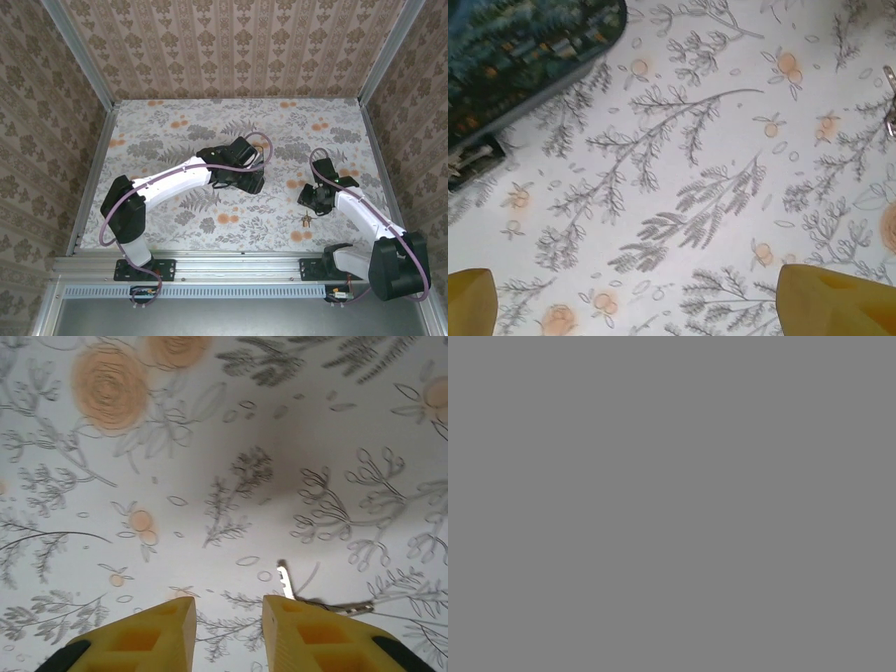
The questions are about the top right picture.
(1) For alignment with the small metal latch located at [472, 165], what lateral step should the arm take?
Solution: Just about 7.2 centimeters to the left.
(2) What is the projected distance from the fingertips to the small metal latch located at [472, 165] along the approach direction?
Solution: I'd say 8.0 centimeters.
